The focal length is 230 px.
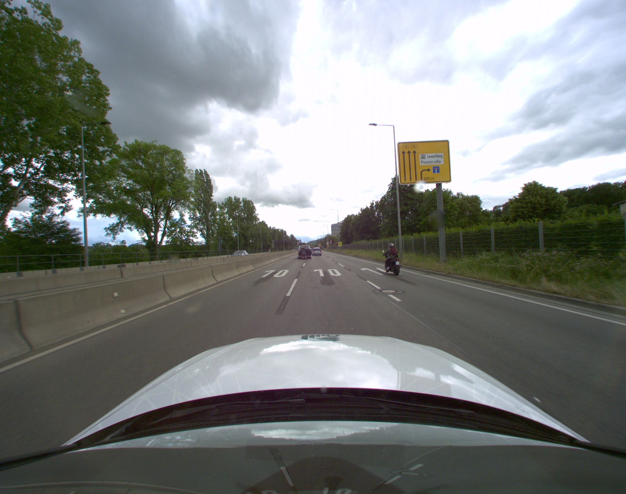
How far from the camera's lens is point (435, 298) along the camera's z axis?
261 inches

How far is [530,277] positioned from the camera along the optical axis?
7906mm

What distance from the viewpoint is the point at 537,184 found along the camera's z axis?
35152 millimetres

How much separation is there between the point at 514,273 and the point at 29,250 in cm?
3495

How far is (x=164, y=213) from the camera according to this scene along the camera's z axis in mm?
36906

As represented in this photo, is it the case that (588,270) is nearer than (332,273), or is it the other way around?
(588,270)

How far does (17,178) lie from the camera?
55.9 ft

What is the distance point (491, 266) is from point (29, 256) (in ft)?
126

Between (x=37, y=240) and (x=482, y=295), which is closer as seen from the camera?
(x=482, y=295)

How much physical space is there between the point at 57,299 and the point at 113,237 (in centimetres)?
3783

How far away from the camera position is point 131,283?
5908mm

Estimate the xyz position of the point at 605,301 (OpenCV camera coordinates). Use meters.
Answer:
(6.44, 1.23, 5.24)

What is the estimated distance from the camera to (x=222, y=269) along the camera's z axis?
1191cm

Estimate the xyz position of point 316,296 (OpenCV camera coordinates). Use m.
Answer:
(-0.03, 1.55, 7.23)

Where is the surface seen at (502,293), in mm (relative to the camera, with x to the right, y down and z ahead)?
(5453, 1396, 6888)

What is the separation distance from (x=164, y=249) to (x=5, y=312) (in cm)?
5013

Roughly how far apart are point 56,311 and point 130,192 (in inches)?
1439

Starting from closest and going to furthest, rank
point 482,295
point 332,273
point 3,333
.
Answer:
point 3,333
point 482,295
point 332,273

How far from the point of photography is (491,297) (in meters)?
6.56

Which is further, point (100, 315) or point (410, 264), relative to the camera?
point (410, 264)

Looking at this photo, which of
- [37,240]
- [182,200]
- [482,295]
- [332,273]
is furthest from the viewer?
[182,200]

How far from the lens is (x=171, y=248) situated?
46755 mm

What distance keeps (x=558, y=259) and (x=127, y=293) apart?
13.1 metres
